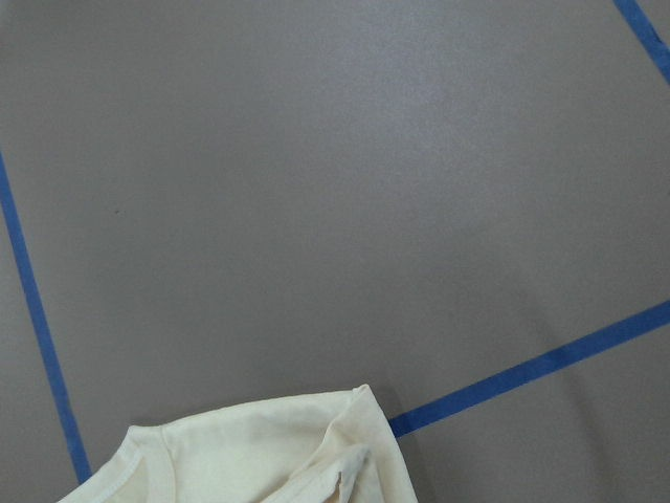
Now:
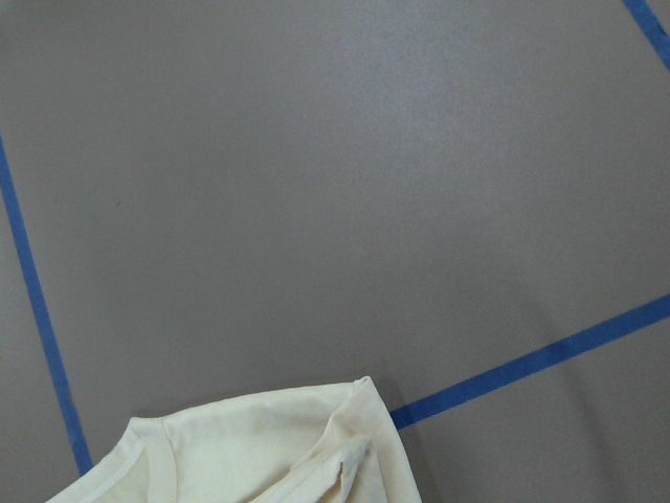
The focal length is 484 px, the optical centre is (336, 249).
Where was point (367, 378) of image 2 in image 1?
[366, 386]
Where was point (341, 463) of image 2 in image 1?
[340, 473]
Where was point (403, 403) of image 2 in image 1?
[401, 411]
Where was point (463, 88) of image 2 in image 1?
[460, 96]
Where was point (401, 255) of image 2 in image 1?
[399, 262]
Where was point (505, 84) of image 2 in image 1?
[501, 92]
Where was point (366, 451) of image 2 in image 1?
[365, 459]
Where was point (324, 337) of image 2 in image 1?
[322, 345]
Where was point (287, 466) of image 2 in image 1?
[286, 475]
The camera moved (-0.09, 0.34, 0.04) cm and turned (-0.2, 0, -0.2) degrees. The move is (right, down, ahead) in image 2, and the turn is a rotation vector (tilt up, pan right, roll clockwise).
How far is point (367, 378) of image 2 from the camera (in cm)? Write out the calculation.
In image 1: (366, 386)
Lens distortion: small
With the camera's turn undone = (366, 386) rotated by (0.2, 0, 0.2) degrees = (365, 384)
Shift in y = 384 − 378 = 6 px, too small to triangulate
Depth ≈ 25.7 cm
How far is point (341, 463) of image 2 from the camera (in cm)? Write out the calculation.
In image 1: (340, 473)
Lens distortion: small
With the camera's turn undone = (340, 473) rotated by (0.2, 0, 0.2) degrees = (339, 471)
Shift in y = 471 − 463 = 8 px, too small to triangulate
Depth ≈ 24.3 cm
